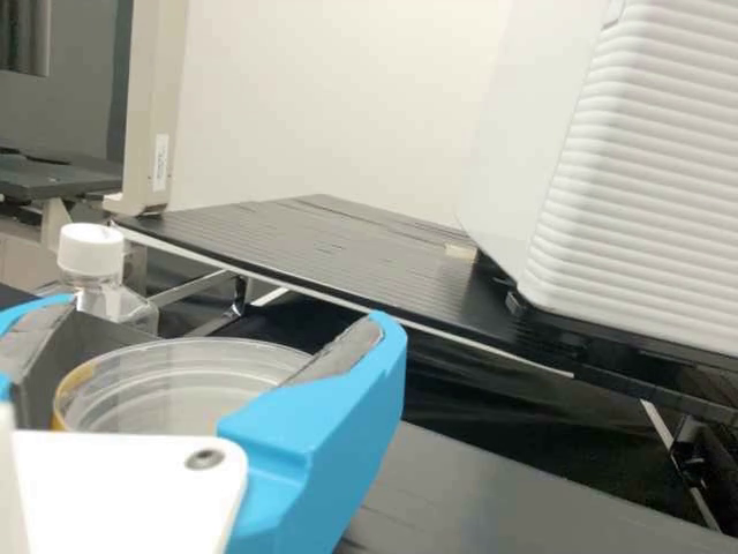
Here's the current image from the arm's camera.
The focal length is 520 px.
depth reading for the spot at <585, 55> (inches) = 12.4
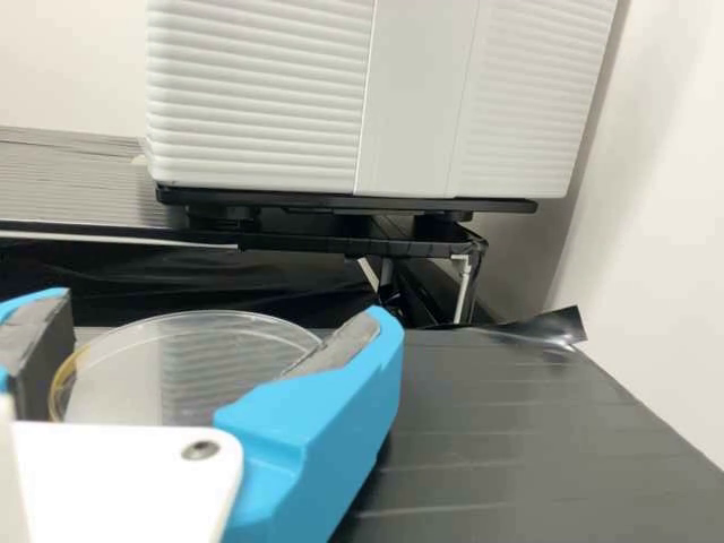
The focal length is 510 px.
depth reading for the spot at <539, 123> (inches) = 15.0
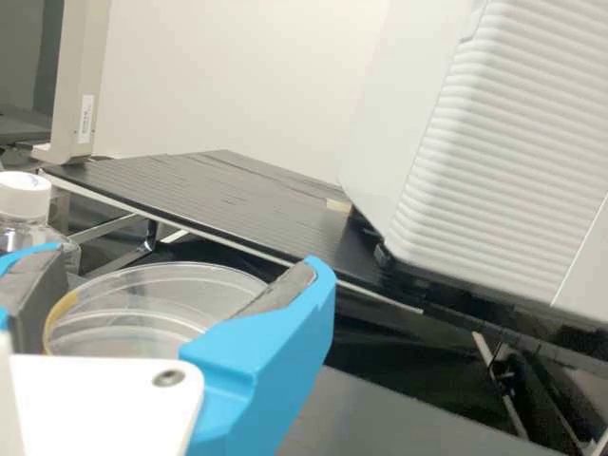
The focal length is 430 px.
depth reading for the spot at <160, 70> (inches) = 39.6
